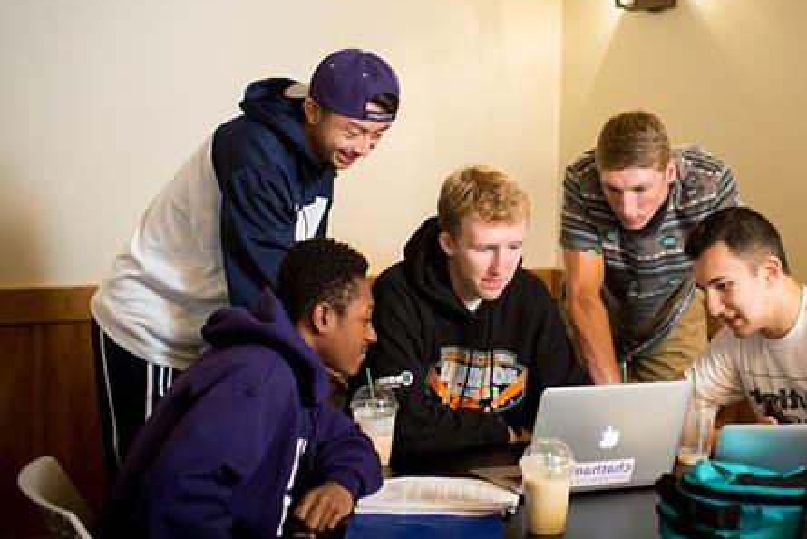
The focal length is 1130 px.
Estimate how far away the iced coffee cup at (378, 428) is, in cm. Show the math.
Edge pixels: (353, 394), (391, 456)
Real size ~ 14.1 cm
Size in pixels = sqrt((391 - 353)**2 + (456 - 394)**2) = 73 px
Distance = focal length * real size / size in pixels = 1130 * 14.1 / 73 = 218.3 cm
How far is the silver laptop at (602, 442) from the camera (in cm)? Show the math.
Edge pixels: (532, 437), (683, 427)
Real size ~ 26.5 cm
Size in pixels = sqrt((683 - 532)**2 + (437 - 427)**2) = 151 px
Distance = focal length * real size / size in pixels = 1130 * 26.5 / 151 = 198.3 cm
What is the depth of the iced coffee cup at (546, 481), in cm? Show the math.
Edge pixels: (546, 437), (546, 537)
Real size ~ 15.9 cm
Size in pixels = 537 - 437 = 100 px
Distance = focal length * real size / size in pixels = 1130 * 15.9 / 100 = 179.7 cm
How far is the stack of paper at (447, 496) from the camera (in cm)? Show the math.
Edge pixels: (360, 499), (519, 501)
Real size ~ 27.1 cm
Size in pixels = sqrt((519 - 360)**2 + (501 - 499)**2) = 159 px
Distance = focal length * real size / size in pixels = 1130 * 27.1 / 159 = 192.6 cm
